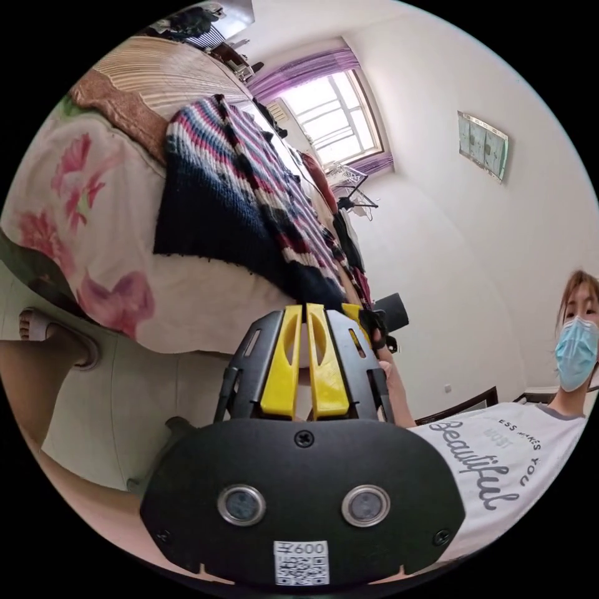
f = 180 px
How far is the surface at column 183, row 167 to the surface at column 347, row 248?
[A] 1286 mm [B] 883 mm
A
Between the surface at column 183, row 167 and the surface at column 347, row 248, which is at greater depth?
[A] the surface at column 183, row 167 [B] the surface at column 347, row 248
B
